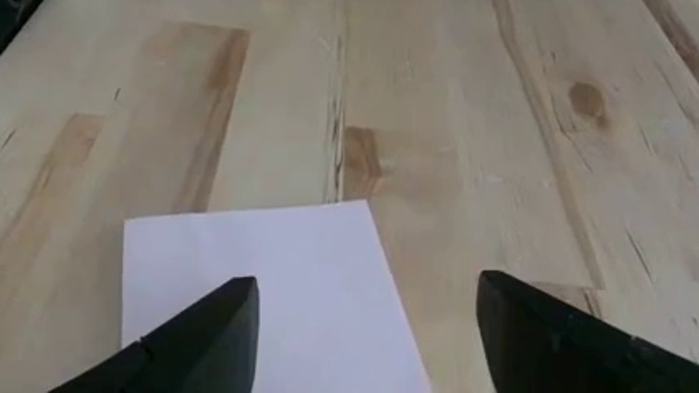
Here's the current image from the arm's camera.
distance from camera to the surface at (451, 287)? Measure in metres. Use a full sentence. The camera is separated from the surface at (451, 287) by 0.166 metres.
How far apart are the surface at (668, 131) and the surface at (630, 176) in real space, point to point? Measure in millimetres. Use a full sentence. From the surface at (668, 131) to the surface at (630, 176) it is 42 millimetres.
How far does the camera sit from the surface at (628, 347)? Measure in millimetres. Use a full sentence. From the viewpoint of this photo, the surface at (628, 347) is 73 millimetres away.
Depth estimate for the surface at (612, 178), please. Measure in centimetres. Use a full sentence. The range from the camera to the surface at (612, 178) is 21.3 centimetres.
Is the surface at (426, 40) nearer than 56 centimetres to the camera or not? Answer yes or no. yes
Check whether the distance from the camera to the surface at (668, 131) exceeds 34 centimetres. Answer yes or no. no
